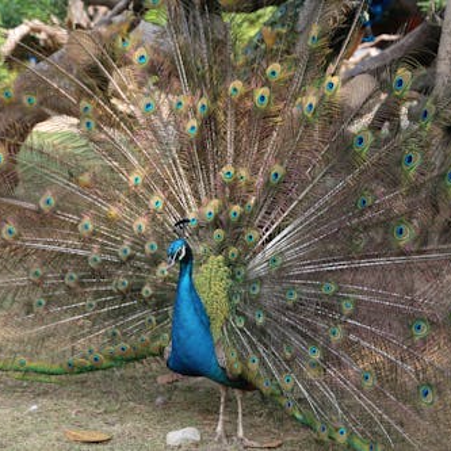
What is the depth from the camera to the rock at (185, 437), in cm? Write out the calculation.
Edges: (165, 440), (200, 433)
Real size across the line of sight ~ 17.6 cm
Size in pixels = sqrt((200 - 165)**2 + (440 - 433)**2) = 36 px
Focal length ~ 790 px
Distance = focal length * real size / size in pixels = 790 * 17.6 / 36 = 386.2 cm
